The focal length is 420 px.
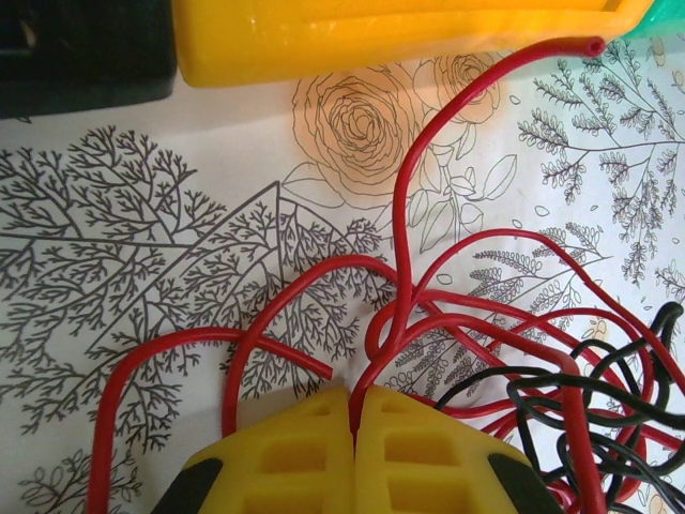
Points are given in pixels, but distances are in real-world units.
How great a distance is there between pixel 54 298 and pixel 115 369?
0.016 metres

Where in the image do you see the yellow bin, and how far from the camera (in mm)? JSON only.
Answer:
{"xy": [407, 36], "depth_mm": 71}

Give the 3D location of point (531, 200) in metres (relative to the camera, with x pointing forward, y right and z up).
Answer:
(0.134, 0.060, 0.018)

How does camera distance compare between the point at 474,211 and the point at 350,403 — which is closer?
the point at 350,403

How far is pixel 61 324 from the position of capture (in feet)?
0.239

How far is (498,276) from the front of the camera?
4.90 inches

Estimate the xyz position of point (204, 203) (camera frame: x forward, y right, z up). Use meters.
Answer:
(0.086, -0.029, 0.011)

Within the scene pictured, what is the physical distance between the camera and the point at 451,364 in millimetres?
113

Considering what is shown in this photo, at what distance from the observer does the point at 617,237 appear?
0.155 meters

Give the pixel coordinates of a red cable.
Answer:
[398, 246]

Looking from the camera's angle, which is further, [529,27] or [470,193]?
[470,193]

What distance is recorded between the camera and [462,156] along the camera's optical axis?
0.397 feet

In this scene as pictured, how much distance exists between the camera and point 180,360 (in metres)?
0.081

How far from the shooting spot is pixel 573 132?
147 mm

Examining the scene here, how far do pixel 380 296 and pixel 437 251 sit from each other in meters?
0.022

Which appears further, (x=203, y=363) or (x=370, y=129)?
(x=370, y=129)

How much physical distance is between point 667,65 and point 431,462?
208mm

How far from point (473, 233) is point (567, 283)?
45 millimetres

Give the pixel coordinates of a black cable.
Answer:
[584, 402]

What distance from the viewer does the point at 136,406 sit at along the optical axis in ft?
0.254
